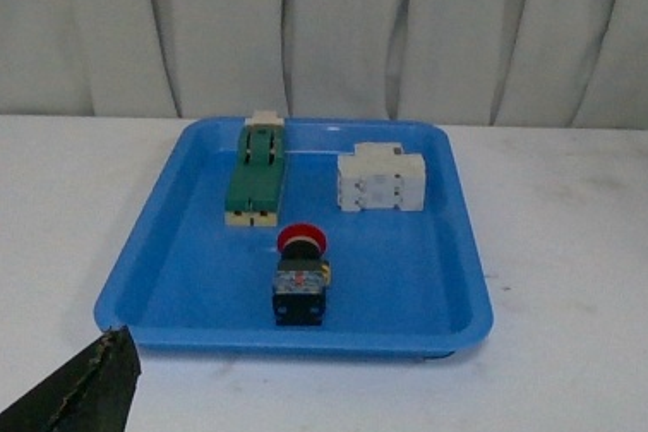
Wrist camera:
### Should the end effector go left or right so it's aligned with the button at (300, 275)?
left

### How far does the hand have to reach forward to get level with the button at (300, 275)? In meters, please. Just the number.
0.307

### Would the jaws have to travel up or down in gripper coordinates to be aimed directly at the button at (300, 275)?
down

